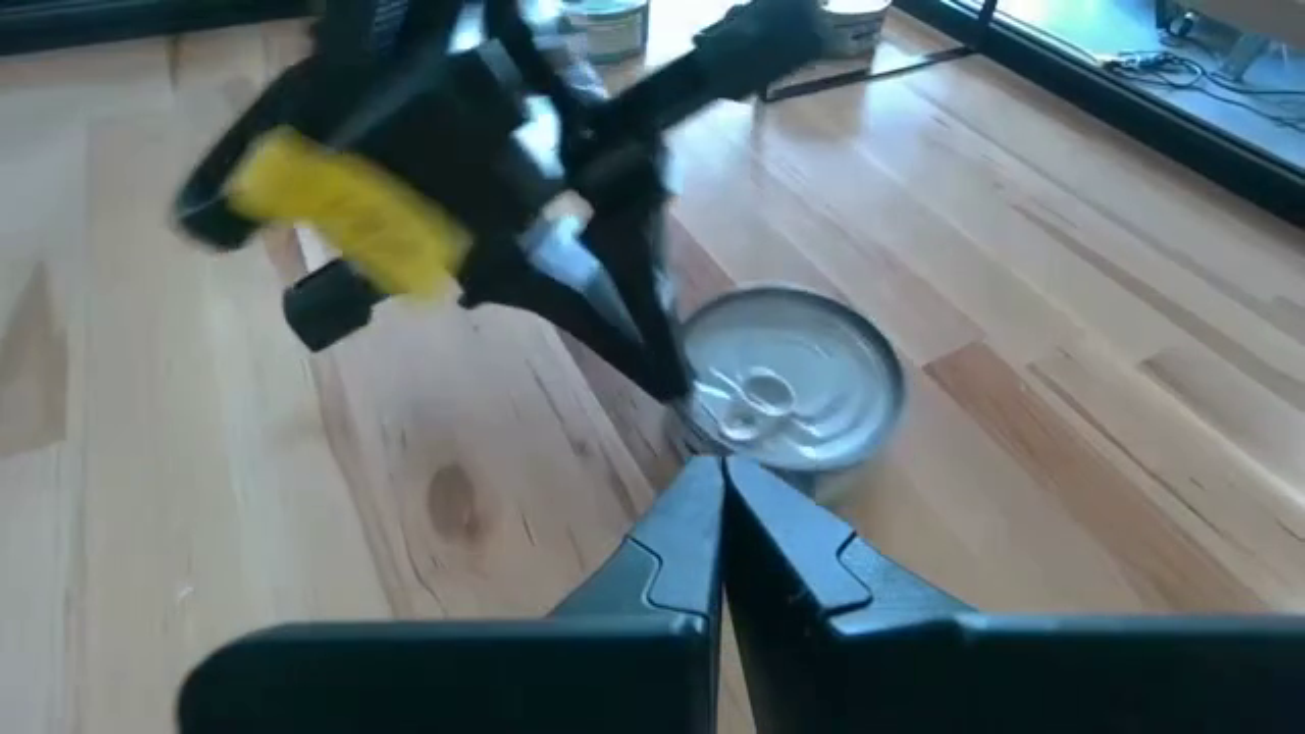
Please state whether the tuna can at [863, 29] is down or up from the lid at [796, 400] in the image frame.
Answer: up
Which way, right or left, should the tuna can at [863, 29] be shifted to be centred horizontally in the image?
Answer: left
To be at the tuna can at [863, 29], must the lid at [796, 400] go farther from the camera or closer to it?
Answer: farther
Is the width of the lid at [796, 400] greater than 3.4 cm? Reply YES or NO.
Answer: YES
